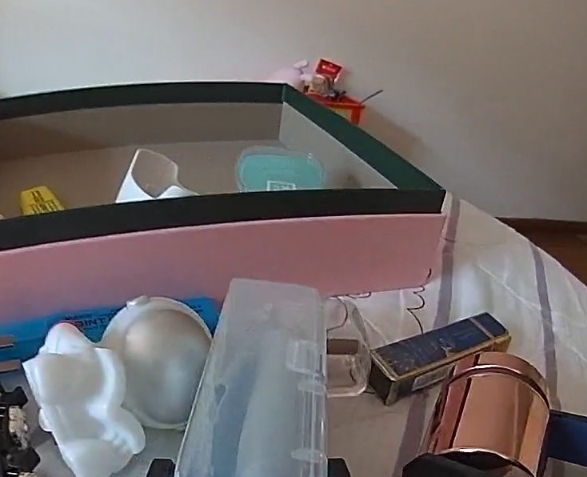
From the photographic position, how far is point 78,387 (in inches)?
5.02

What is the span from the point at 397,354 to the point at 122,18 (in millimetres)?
1292

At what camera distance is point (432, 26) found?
155.5 centimetres

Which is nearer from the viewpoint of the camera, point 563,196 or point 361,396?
point 361,396

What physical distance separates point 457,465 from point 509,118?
6.640 feet

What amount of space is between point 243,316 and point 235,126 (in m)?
0.315

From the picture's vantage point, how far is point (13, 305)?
0.183 metres

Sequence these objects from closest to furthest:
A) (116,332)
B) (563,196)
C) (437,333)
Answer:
1. (116,332)
2. (437,333)
3. (563,196)

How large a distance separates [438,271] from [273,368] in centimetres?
19.1

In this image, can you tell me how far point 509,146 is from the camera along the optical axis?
1938 mm

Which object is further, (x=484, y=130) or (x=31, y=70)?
(x=484, y=130)

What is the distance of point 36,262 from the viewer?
0.180m

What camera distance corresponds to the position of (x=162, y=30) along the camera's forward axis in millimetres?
1257

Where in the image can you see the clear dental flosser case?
[256, 429]

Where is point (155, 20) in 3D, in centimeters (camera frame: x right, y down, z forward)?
(-35.5, -62.0, 123.6)

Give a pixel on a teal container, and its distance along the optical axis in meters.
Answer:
(280, 173), 0.288 meters

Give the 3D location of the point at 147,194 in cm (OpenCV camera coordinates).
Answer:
(-6.6, -2.2, 22.1)

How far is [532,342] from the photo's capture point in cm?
24.1

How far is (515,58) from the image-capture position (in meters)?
1.735
